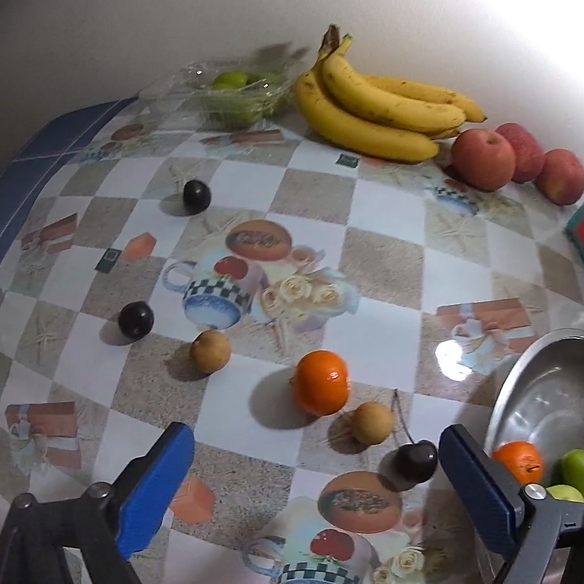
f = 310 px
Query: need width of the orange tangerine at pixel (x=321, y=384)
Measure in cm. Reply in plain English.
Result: 3.1 centimeters wide.
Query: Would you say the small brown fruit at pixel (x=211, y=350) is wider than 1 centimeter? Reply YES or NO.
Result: YES
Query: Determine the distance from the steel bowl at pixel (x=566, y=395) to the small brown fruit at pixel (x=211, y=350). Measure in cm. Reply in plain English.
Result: Roughly 28.4 centimeters in a straight line.
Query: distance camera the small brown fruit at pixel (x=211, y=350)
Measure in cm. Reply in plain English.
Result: It's roughly 17.8 centimeters from the lens.
